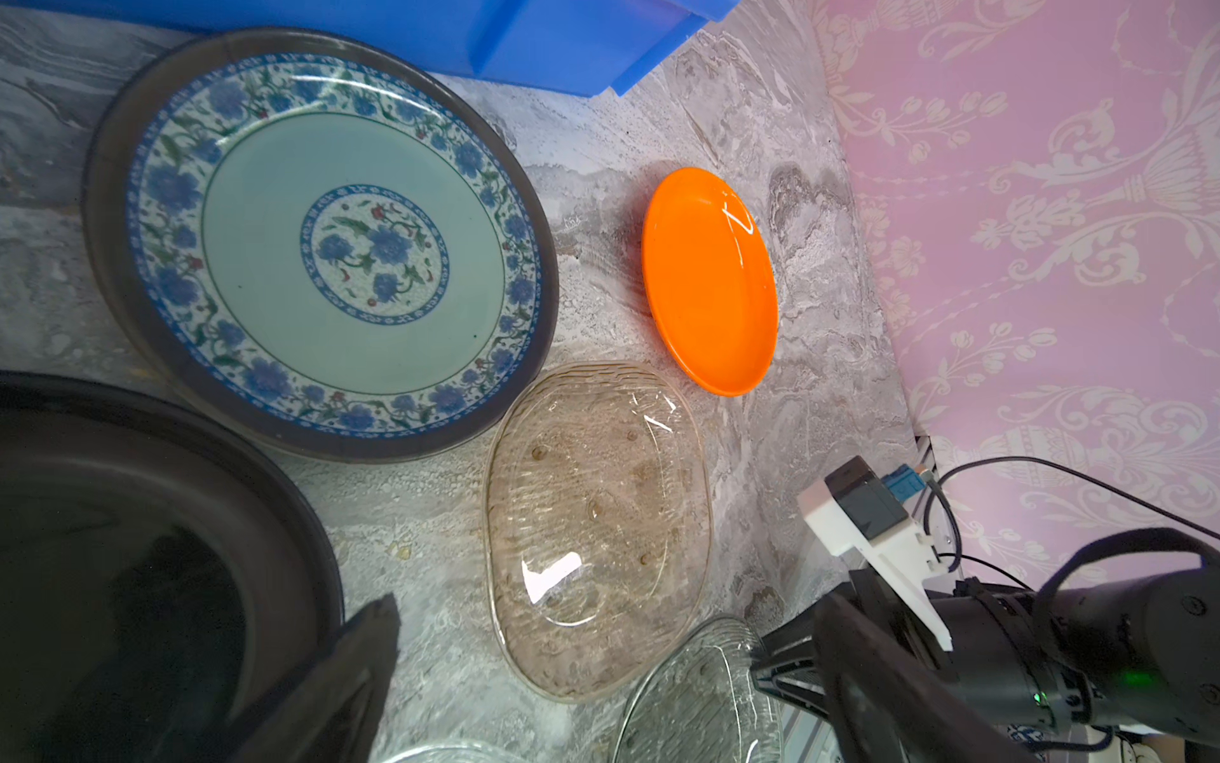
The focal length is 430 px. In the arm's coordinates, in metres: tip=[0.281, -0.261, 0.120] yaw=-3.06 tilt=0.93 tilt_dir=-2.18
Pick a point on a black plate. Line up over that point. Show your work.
Black plate: pixel (133, 562)
Going straight down, the gripper lands at: (436, 548)
Gap right in the picture ~ -0.086 m
Gap up in the picture ~ 0.007 m (measured in the arm's xy plane; from this camera angle, the point appears below the landing spot)
Picture right, in the arm's axes = (cos(yaw), sin(yaw)) = (cos(-3.06), sin(-3.06)) = (-0.997, -0.082)
Picture up, in the arm's axes = (-sin(yaw), cos(yaw)) = (0.082, -0.997)
Move = gap right * picture right + gap up * picture up = -0.086 * (-0.997, -0.082) + 0.007 * (0.082, -0.997) = (0.086, 0.000) m
Target = tip + move = (0.281, -0.261) + (0.086, 0.000) = (0.367, -0.261) m
Distance to move = sqrt(0.086**2 + 0.000**2) = 0.086 m
Already lined up (within 0.02 m)? 0.086 >= 0.02, so no
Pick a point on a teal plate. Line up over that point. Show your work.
Teal plate: pixel (343, 245)
Going straight down, the gripper lands at: (436, 548)
Gap right in the picture ~ -0.044 m
Gap up in the picture ~ 0.109 m
Picture right, in the arm's axes = (cos(yaw), sin(yaw)) = (cos(-3.06), sin(-3.06)) = (-0.997, -0.082)
Picture up, in the arm's axes = (-sin(yaw), cos(yaw)) = (0.082, -0.997)
Move = gap right * picture right + gap up * picture up = -0.044 * (-0.997, -0.082) + 0.109 * (0.082, -0.997) = (0.053, -0.105) m
Target = tip + move = (0.281, -0.261) + (0.053, -0.105) = (0.334, -0.366) m
Distance to move = sqrt(0.053**2 + (-0.105)**2) = 0.118 m
Already lined up (within 0.02 m)? 0.118 >= 0.02, so no
